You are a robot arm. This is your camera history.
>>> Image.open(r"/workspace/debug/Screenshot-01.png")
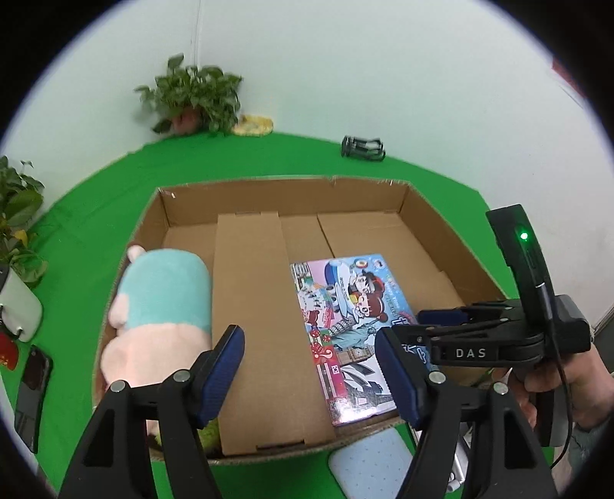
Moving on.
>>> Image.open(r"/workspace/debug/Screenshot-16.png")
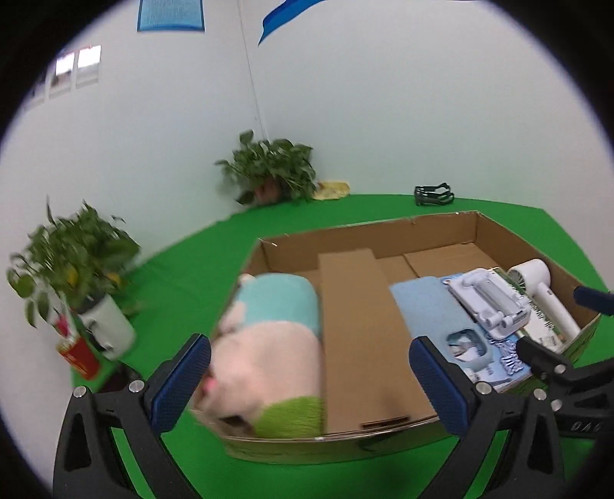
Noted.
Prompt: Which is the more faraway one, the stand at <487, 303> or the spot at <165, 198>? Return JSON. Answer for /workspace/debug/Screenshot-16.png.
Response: {"value": "spot at <165, 198>"}

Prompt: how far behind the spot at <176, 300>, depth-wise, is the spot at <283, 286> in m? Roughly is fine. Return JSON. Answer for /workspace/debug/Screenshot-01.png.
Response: {"value_m": 0.06}

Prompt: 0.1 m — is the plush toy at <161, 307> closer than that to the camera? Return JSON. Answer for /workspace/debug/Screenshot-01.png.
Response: {"value": false}

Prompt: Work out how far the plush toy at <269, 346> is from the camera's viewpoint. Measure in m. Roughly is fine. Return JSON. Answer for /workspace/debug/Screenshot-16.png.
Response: {"value_m": 0.18}

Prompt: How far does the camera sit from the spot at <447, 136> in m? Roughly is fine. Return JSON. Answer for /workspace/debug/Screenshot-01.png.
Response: {"value_m": 0.70}

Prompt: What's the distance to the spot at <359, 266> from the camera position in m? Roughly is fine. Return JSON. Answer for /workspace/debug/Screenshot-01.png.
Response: {"value_m": 0.29}

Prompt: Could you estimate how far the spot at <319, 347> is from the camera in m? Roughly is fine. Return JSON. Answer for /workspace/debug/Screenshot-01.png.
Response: {"value_m": 0.21}

